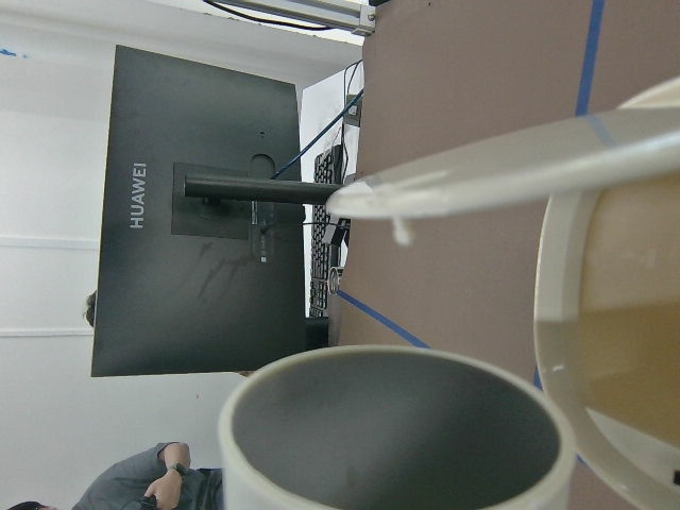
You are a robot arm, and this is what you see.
Can you tell how far pixel <72, 146> is from the camera? No need to be exact.
Answer: ~228 cm
Can you tell how far pixel <454, 471> is from the camera? No need to be exact.
Answer: ~15 cm
Can you tell how far pixel <594, 332> is from the camera? No need to be exact.
Answer: ~19 cm
Can you tell how far pixel <636, 323> is from the camera? No need to be exact.
Answer: ~18 cm
Can you tell how far pixel <309, 480> is from the camera? No need to be exact.
Answer: ~15 cm
